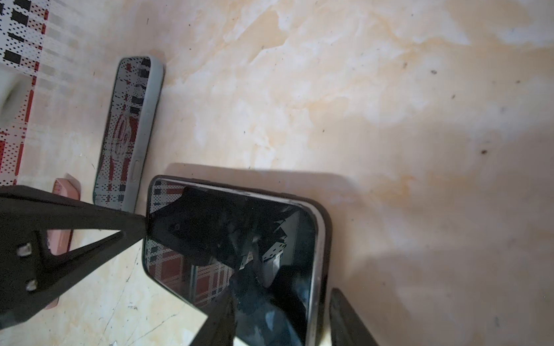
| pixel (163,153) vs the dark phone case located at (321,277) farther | pixel (163,153) |
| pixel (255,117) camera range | 14.3 centimeters |
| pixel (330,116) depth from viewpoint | 11.6 centimeters |
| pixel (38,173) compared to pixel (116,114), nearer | pixel (116,114) |
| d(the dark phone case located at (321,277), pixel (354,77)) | 9.1 centimeters |
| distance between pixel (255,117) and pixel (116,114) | 16.6 centimeters |
